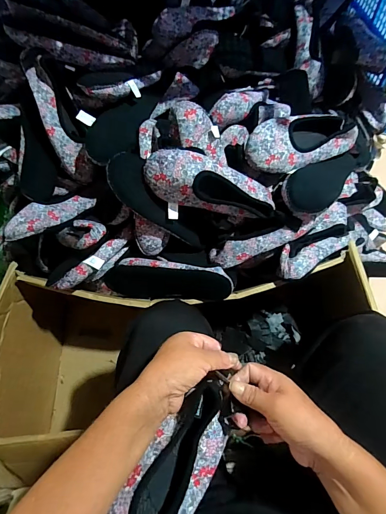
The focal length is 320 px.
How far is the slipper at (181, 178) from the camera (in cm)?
58.7
